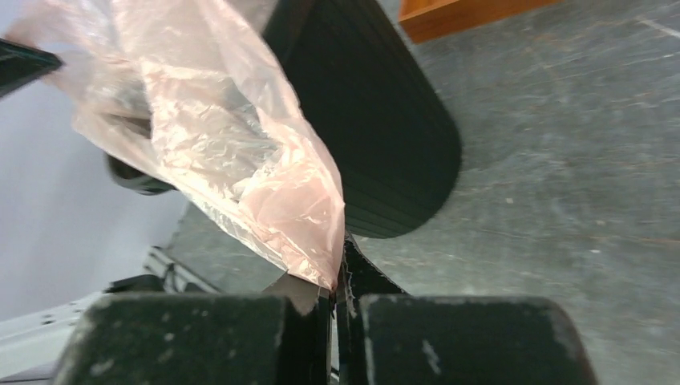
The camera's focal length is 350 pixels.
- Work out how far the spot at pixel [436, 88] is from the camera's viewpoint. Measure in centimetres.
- 42.3 cm
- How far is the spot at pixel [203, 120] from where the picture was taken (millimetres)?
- 125 mm
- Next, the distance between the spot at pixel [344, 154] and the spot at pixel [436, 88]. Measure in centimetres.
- 23.9 cm
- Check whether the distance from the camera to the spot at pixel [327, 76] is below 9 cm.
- no
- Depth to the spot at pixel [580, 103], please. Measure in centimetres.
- 31.7 cm
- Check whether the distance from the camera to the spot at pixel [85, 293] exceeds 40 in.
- no
